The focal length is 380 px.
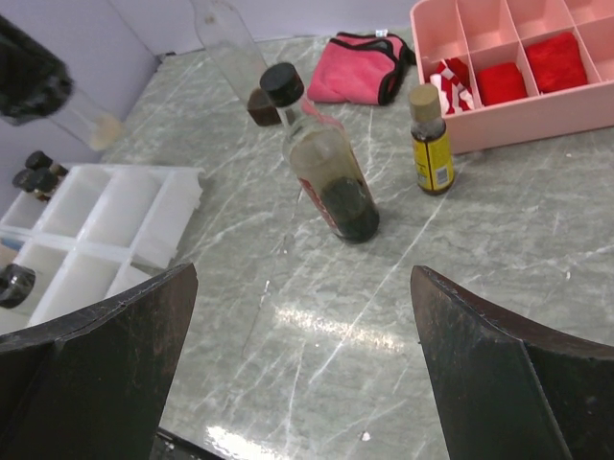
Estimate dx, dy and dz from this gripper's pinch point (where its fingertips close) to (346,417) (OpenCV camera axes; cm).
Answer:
(3.9, 18.0, 24.5)

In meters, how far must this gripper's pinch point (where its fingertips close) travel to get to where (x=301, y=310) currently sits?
0.331

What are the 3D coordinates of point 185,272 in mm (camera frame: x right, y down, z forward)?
(-47, 16, 139)

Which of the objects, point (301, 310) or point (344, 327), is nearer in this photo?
point (344, 327)

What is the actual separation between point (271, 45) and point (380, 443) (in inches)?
28.68

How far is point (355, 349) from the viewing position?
16.68 inches

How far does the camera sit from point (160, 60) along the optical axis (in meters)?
0.955

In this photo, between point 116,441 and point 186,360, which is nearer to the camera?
point 116,441

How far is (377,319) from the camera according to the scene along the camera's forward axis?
43.1 centimetres

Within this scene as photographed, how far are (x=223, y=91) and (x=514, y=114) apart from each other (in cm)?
54.8

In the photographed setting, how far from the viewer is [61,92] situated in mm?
511

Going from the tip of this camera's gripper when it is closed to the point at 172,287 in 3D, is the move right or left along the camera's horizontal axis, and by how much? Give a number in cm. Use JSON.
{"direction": "left", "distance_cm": 4.2}

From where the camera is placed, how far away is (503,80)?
18.01 inches

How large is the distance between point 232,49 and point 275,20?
0.875 feet

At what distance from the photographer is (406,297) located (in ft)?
1.415

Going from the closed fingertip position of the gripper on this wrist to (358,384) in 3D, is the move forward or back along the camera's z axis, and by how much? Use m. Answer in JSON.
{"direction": "forward", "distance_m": 0.256}

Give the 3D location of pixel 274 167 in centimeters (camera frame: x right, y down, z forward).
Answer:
(-6.3, -9.8, 60.1)

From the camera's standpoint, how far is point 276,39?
775 millimetres

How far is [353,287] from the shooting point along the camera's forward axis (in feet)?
1.506

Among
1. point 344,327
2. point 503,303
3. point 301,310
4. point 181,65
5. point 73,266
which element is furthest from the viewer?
point 181,65

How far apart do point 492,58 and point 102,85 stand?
2.614 ft

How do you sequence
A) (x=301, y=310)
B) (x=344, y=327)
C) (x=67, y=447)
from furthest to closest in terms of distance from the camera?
(x=301, y=310)
(x=344, y=327)
(x=67, y=447)

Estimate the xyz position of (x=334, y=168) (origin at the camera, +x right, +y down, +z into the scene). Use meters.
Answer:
(0.019, -0.057, 0.360)

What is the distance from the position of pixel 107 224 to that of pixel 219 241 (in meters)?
0.184

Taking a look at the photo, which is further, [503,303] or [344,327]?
[344,327]

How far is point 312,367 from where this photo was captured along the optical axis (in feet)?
1.415
